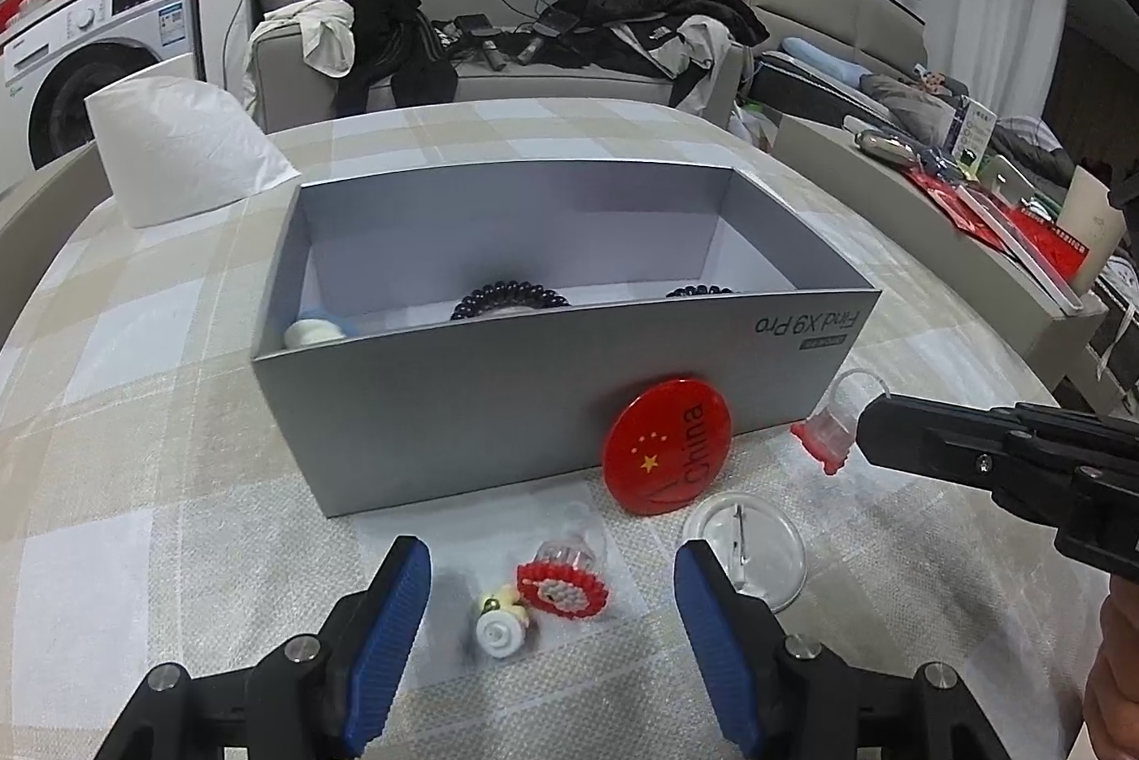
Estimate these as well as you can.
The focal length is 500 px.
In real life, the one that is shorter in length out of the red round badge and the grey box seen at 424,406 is the red round badge.
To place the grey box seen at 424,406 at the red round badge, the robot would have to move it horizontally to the right in the image.
